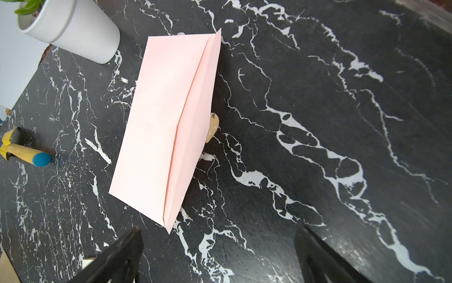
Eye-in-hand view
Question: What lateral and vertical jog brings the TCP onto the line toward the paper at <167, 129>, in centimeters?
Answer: 6.8 centimeters to the left; 1.3 centimeters up.

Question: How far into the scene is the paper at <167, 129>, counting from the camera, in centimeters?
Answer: Approx. 20.1 centimeters.

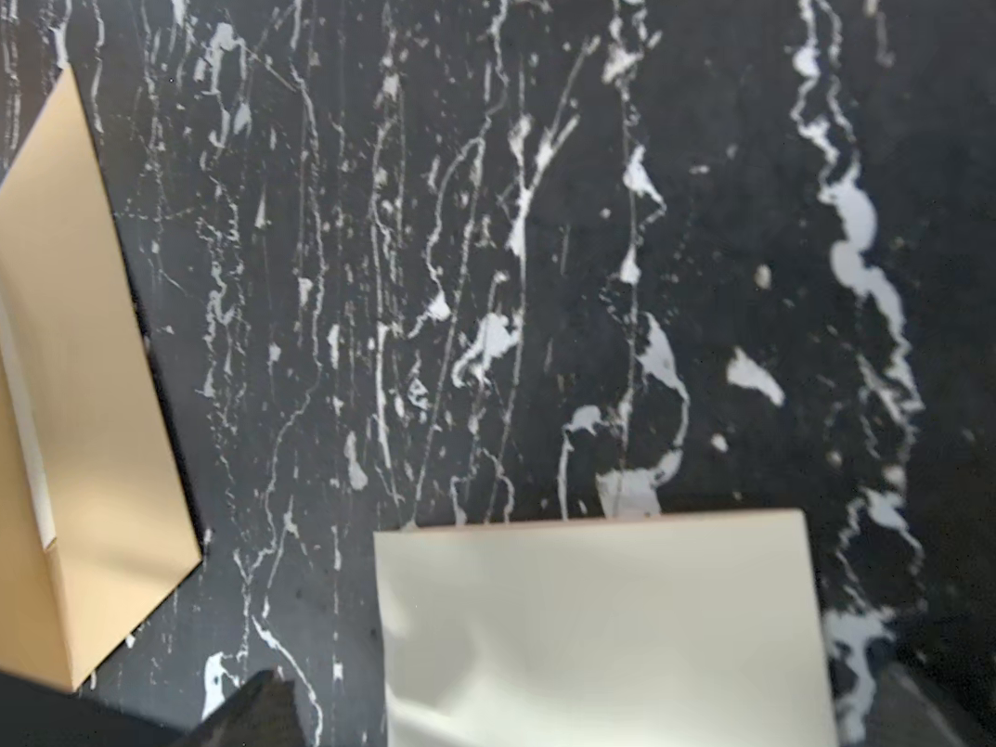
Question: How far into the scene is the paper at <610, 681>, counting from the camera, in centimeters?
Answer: Approx. 12.1 centimeters.

